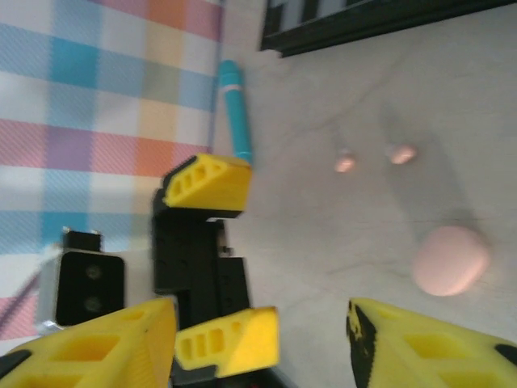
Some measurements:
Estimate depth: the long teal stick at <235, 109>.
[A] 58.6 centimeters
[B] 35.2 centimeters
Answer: [A] 58.6 centimeters
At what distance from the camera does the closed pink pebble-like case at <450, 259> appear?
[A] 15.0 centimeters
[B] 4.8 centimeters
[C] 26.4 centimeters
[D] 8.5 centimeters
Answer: [C] 26.4 centimeters
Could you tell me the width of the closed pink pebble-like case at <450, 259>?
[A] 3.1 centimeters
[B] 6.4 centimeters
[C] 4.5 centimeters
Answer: [B] 6.4 centimeters
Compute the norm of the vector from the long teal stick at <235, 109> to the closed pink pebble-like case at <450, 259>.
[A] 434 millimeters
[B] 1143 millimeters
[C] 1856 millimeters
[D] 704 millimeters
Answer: [A] 434 millimeters
